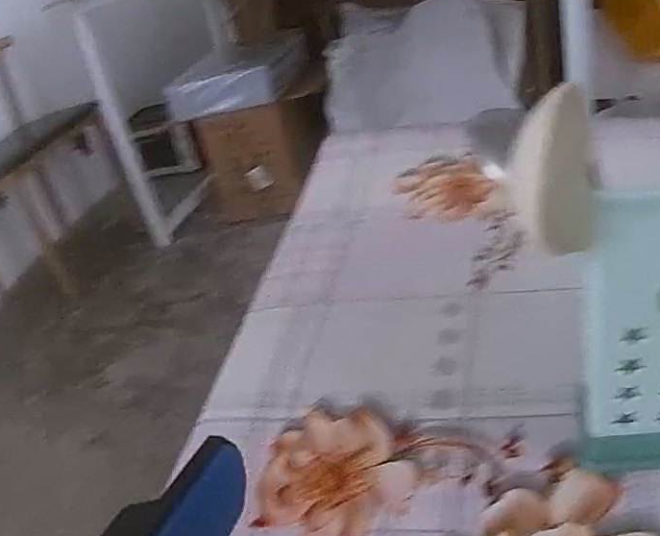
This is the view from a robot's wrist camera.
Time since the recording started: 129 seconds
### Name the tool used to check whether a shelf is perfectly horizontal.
A spirit level

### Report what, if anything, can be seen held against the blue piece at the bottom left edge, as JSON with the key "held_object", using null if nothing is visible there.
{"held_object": null}

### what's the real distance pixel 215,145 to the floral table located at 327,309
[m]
1.16 m.

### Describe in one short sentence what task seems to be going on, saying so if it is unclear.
Something seems to be being handled over a tabletop, but the exact task is unclear.

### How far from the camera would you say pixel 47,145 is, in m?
1.36 m.

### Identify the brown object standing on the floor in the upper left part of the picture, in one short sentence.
It is a cardboard box.

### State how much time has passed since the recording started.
129 seconds

